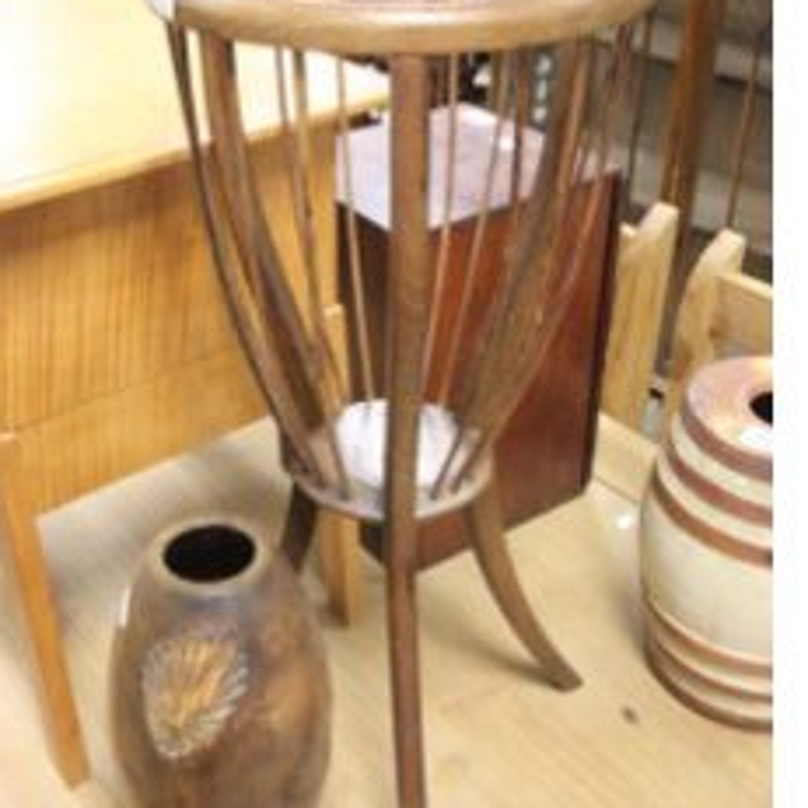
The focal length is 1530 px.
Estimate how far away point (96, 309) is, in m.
1.150
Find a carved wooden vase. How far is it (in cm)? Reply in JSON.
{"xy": [218, 704], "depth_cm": 106.9}
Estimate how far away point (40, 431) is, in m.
1.157
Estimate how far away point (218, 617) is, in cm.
106.1
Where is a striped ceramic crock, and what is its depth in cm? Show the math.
Location: (715, 547)
Edges: (711, 715), (718, 362)
Apparent span = sqrt((718 - 711)^2 + (715 - 362)^2) = 353 px
True span: about 29.9 cm
Distance = focal length * true span / apparent span = 1530 * 29.9 / 353 = 129.6 cm
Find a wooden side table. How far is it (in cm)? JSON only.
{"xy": [64, 257], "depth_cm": 110.7}
